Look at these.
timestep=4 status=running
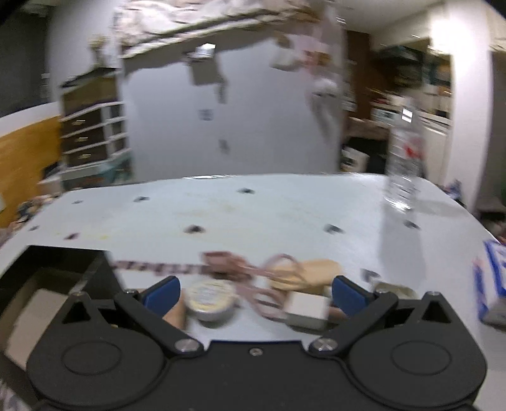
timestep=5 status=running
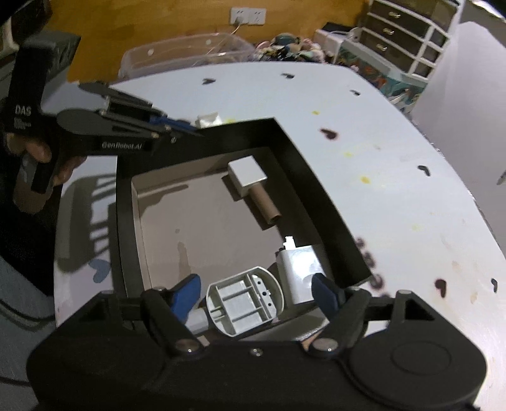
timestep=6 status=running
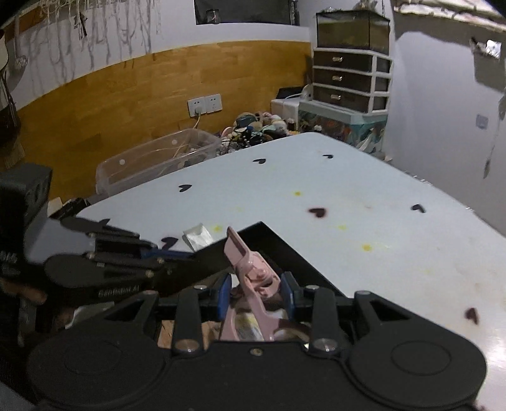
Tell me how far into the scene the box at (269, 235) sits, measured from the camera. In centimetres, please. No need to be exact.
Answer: About 25 cm from the camera.
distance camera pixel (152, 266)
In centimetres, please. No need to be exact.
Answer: Somewhere near 18 cm.
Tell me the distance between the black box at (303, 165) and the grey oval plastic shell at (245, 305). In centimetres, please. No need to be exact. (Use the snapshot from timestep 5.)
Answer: Somewhere around 14 cm.
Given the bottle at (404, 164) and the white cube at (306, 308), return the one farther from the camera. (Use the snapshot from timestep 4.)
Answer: The bottle is further.
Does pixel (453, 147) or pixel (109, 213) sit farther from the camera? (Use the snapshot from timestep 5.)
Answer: Pixel (453, 147), it's more distant.
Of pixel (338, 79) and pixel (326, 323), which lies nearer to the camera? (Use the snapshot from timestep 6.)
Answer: Pixel (326, 323) is nearer.
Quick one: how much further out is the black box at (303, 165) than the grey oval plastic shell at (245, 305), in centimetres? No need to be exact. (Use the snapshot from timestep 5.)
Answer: Around 3 cm deeper.
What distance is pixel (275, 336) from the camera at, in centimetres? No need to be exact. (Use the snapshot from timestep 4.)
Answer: 22 cm, roughly.
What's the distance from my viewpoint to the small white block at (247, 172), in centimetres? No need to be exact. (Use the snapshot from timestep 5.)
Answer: It's about 27 cm away.
